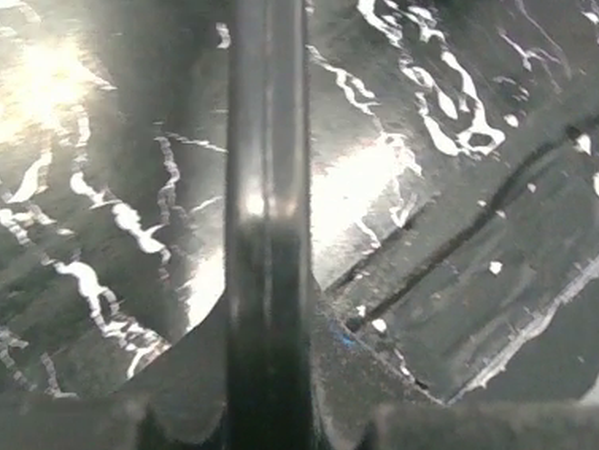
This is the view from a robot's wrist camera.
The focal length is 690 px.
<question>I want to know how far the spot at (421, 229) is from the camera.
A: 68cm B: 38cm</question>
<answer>B</answer>
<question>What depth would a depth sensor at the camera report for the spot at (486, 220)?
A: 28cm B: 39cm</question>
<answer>B</answer>
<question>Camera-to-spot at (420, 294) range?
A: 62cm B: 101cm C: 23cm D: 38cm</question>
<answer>D</answer>
